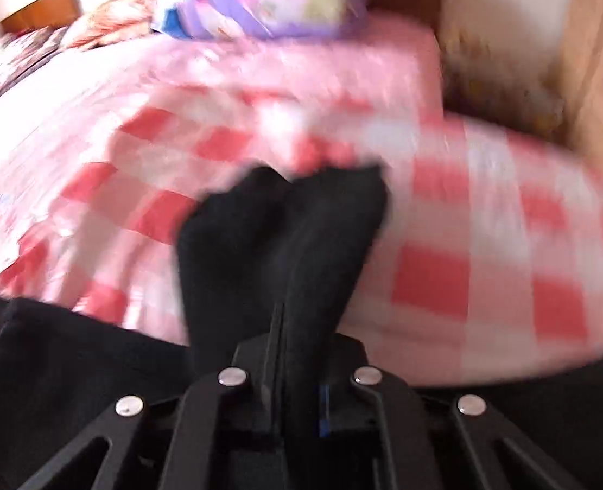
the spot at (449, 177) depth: 30.2cm
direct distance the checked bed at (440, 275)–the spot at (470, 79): 118.0cm
